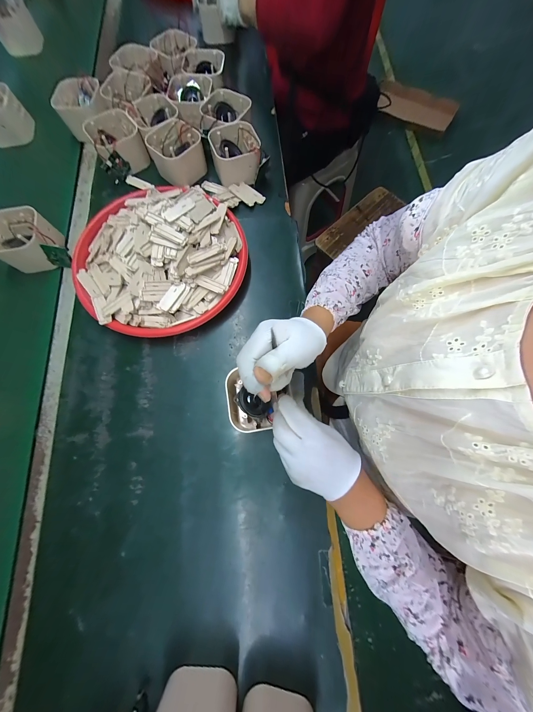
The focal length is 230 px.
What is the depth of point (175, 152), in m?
0.424
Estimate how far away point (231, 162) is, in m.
0.416
